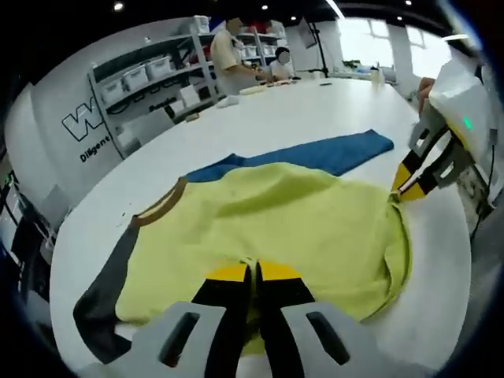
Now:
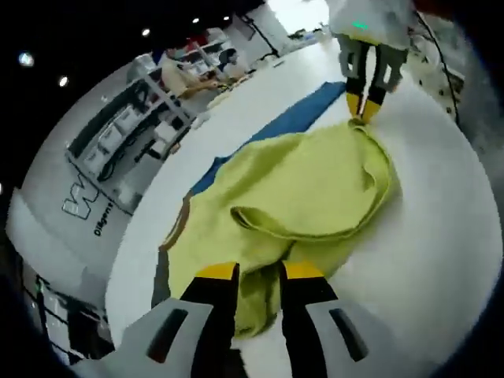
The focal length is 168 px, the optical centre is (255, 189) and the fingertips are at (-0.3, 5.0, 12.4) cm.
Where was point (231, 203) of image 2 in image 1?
[232, 216]
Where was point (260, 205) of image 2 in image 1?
[261, 234]
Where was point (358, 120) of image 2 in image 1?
[397, 196]
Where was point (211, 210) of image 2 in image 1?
[206, 209]
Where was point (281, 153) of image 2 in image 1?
[307, 189]
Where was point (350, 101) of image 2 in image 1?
[400, 174]
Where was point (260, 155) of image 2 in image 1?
[286, 180]
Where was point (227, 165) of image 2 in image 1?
[245, 171]
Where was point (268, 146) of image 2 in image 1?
[299, 175]
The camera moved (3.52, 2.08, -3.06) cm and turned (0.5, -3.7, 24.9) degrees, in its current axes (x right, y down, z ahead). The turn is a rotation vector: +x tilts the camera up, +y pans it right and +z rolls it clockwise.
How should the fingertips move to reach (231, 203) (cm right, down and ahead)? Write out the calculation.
Match in image 1: (232, 216)
Lens distortion: small
Without the rotation = (232, 216) rotated by (-0.5, 3.7, -24.9) degrees = (256, 222)
Parallax in x = 256 − 231 = 25 px
Pixels from centre = 256 − 255 = 1 px
Depth = (focal length × move right − pixels from centre × move ahead) ÷ parallax = (168 × 3.52 − 1 × (-3.06)) ÷ 25 = (591.36 − (-3.06)) ÷ 25 = 594.42 ÷ 25 = 23.8 cm
Right of the camera = (x − centre x) × depth ÷ focal length = (231 − 255) × 23.8 ÷ 168 = -3.4 cm
Down from the camera = (y − centre y) × depth ÷ focal length = (203 − 189) × 23.8 ÷ 168 = 2.0 cm
From the fingertips = (right, down, depth) − fingertips = (-3.4, 2.0, 23.8) − (-0.3, 5.0, 12.4) = (-3.1, -3.0, 11.4) cm
Between the fingers? no
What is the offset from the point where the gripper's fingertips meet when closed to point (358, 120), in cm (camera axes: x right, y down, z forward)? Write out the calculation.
Match in image 1: (397, 196)
Lens distortion: too large to triangulate
Depth by eye ≈ 17.9 cm
Right of the camera ≈ 13.8 cm
Down from the camera ≈ -9.2 cm
From the fingertips = (right, down, depth) − fingertips = (13.8, -9.2, 17.9) − (-0.3, 5.0, 12.4) = (14.1, -14.2, 5.5) cm
Between the fingers? no
